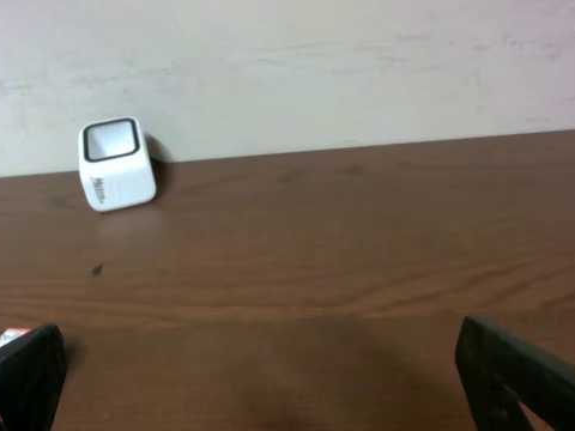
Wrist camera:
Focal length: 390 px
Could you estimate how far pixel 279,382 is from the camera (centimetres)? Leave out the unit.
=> 26.8
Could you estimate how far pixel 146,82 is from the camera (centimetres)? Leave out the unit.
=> 54.2
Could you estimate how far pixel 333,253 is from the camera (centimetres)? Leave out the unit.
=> 38.5
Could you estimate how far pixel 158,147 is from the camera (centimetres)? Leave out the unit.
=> 59.7
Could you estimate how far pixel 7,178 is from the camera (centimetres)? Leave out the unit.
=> 60.1
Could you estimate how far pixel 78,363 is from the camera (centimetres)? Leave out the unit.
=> 28.7
